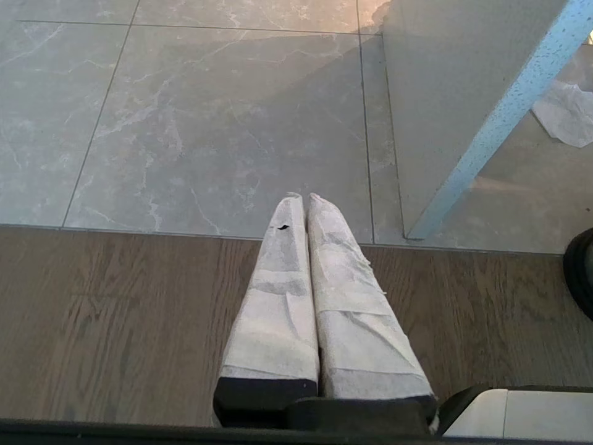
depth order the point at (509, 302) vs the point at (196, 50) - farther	The point at (196, 50)
